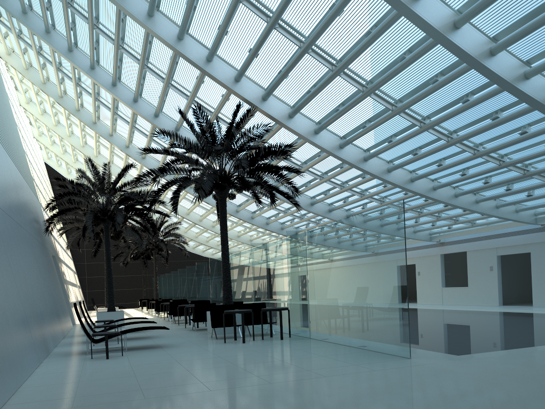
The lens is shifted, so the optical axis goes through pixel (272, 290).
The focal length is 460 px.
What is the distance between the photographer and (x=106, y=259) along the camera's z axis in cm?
1837

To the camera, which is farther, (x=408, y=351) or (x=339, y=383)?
(x=408, y=351)

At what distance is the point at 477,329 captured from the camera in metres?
12.1

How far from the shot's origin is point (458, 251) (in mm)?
22872

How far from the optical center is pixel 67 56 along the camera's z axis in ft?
58.3

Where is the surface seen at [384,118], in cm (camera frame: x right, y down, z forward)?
(303, -467, 1259)

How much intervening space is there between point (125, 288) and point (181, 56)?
103ft

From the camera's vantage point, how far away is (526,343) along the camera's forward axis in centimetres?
913

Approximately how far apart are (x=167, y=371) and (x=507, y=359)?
17.6ft

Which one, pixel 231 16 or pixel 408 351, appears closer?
pixel 408 351

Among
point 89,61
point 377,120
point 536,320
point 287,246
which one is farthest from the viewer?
point 89,61

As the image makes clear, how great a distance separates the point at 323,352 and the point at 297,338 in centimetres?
242

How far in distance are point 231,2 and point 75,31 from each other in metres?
9.19

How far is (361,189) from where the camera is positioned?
18847 mm

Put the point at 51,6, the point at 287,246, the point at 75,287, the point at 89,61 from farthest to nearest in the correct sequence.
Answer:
the point at 75,287 > the point at 89,61 > the point at 51,6 > the point at 287,246

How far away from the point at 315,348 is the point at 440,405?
4.82 m

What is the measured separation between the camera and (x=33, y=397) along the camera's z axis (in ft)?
20.0

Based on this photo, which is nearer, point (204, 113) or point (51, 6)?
point (204, 113)

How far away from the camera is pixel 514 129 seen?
473 inches

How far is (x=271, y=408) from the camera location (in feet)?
16.3

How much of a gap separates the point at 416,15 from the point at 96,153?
24.5m

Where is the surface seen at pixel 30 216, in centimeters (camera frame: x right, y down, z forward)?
(-800, -246, 1535)

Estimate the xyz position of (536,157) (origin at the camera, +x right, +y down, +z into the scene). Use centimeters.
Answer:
(706, -356, 1240)
